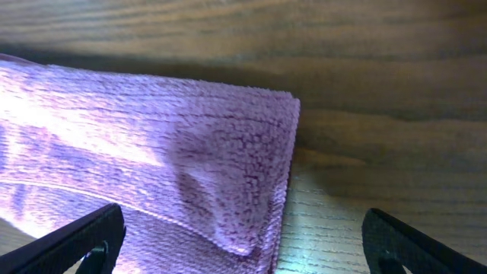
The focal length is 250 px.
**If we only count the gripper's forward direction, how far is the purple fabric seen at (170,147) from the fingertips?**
That'd be 2.5 cm.

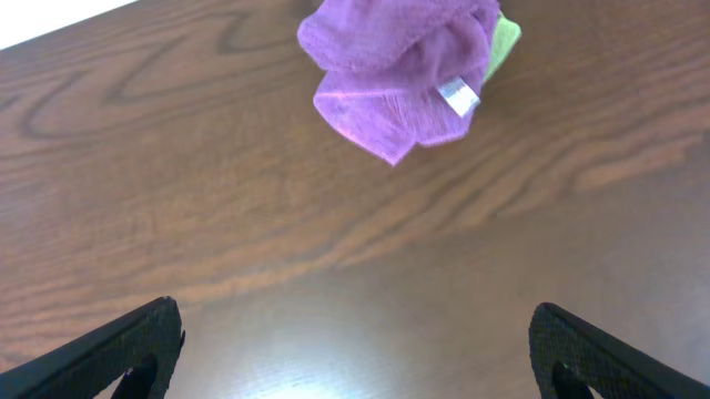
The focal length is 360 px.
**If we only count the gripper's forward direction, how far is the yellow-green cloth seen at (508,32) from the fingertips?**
That'd be 28.4 cm.

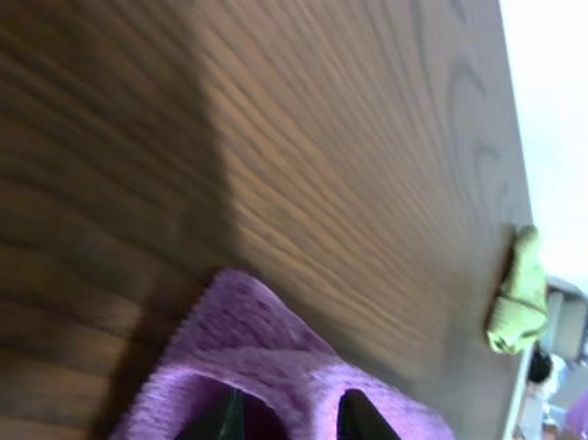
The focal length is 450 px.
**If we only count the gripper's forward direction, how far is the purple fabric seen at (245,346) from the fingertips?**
That'd be 4.6 cm.

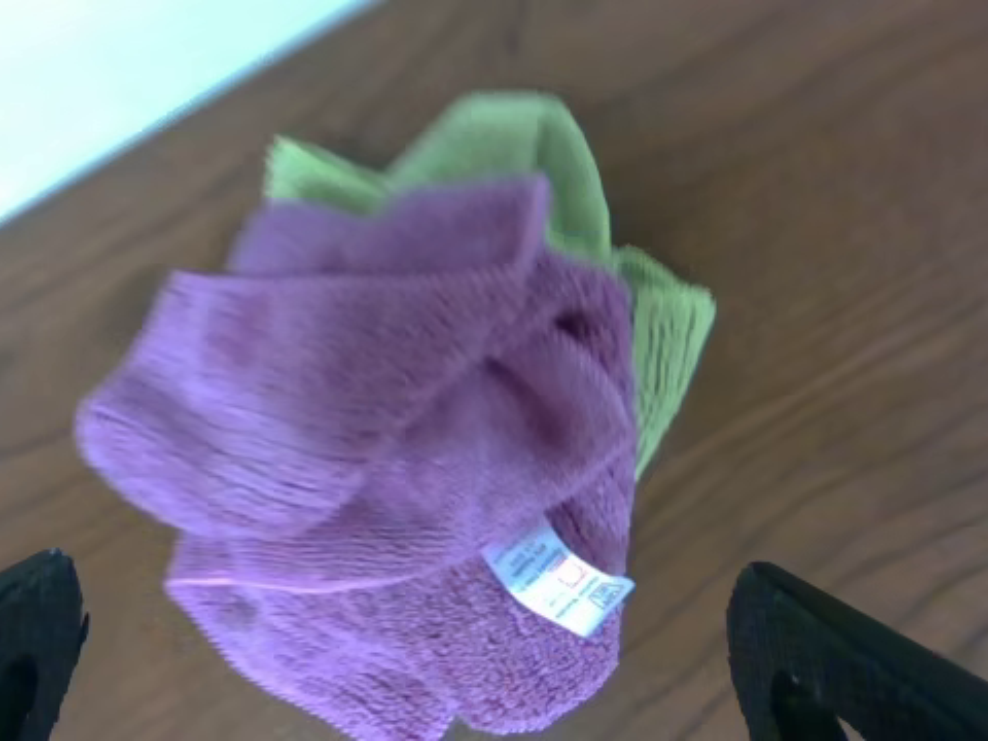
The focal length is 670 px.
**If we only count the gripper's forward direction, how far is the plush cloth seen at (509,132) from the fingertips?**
That'd be 15.4 cm.

